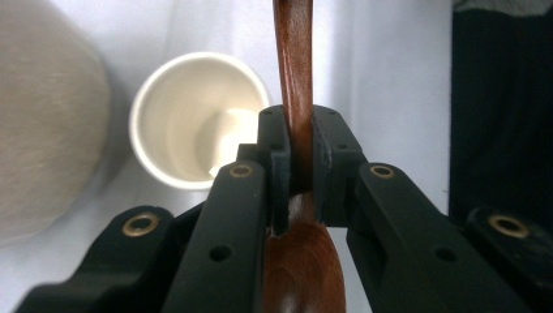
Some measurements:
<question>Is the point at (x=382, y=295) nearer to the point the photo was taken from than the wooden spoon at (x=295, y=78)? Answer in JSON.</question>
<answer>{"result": true}</answer>
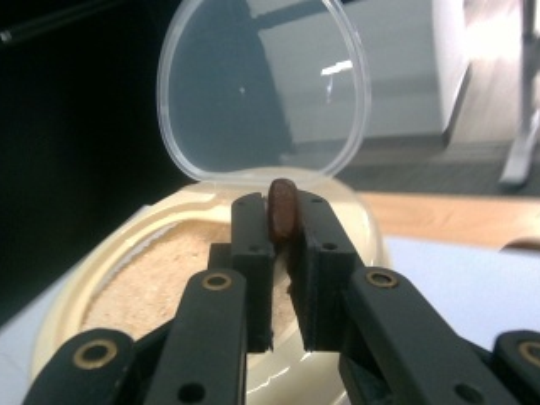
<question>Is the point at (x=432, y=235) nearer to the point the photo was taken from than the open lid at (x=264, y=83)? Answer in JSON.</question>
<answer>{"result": false}</answer>
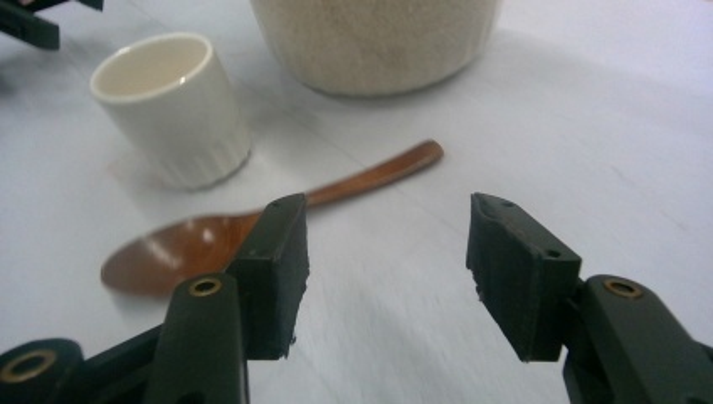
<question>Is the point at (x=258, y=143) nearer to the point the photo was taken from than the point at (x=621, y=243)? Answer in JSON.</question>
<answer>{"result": false}</answer>
